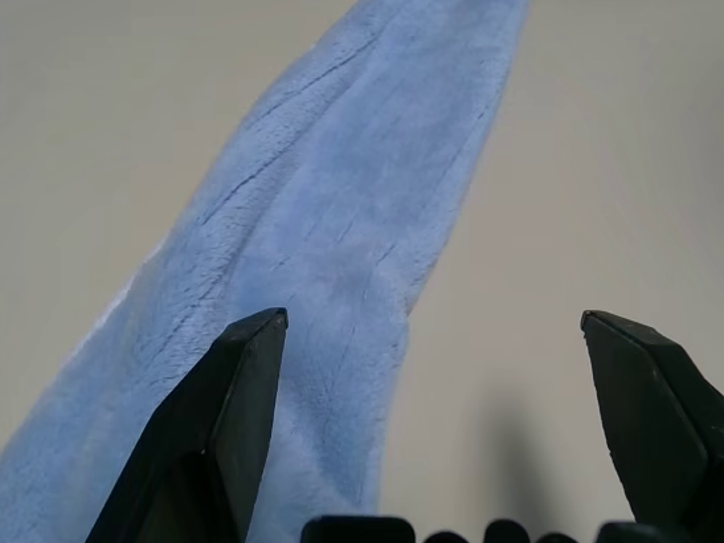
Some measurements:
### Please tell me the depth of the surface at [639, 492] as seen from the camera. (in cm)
About 8.9 cm.

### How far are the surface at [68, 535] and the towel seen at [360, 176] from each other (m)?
About 0.150 m.

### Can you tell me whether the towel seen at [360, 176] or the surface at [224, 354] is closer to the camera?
The surface at [224, 354].

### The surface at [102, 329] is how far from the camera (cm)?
About 17.9 cm.

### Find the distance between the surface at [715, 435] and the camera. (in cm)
About 7.3 cm.

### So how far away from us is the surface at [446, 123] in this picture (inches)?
About 9.2 in.

